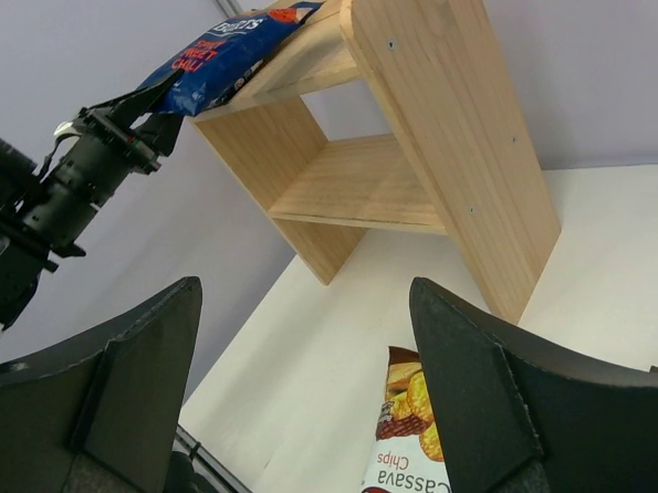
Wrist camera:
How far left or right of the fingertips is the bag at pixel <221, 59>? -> left: 79 millimeters
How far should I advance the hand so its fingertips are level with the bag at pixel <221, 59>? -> 306 millimeters
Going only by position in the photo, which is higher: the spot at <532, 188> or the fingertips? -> the spot at <532, 188>
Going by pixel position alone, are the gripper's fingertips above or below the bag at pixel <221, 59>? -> below
